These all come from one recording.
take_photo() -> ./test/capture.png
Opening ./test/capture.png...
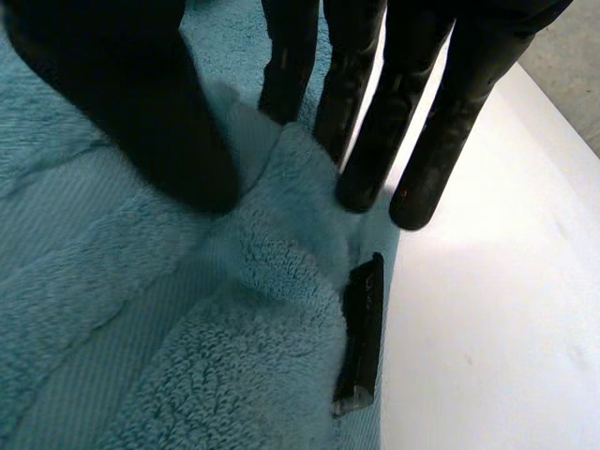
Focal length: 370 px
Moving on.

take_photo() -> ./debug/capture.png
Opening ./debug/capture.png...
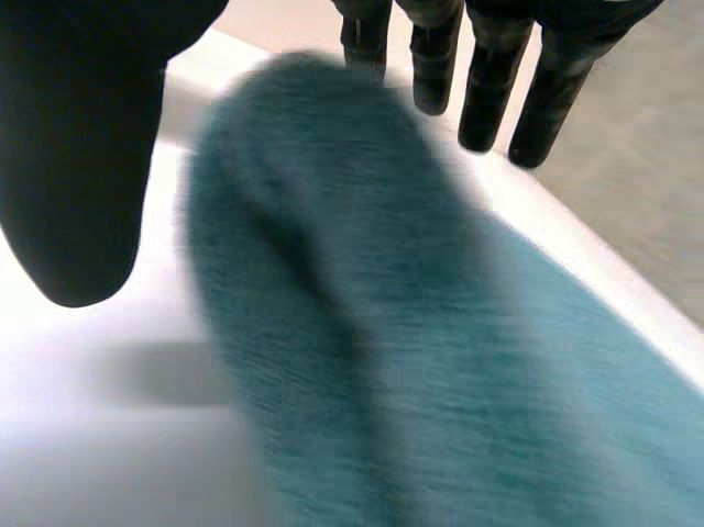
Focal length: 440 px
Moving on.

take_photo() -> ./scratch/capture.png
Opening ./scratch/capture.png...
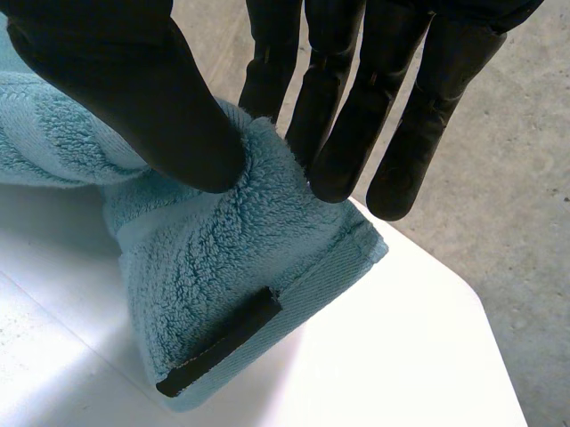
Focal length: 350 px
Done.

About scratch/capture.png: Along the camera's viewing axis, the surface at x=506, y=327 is 651 millimetres out.
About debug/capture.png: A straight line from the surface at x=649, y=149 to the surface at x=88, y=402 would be 742 millimetres long.
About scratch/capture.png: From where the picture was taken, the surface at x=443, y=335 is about 426 millimetres away.
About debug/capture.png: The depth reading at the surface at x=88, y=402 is 163 millimetres.
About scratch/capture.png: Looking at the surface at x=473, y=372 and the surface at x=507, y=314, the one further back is the surface at x=507, y=314.
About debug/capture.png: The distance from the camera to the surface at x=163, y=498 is 149 millimetres.
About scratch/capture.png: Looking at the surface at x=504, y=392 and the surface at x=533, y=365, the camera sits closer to the surface at x=504, y=392.
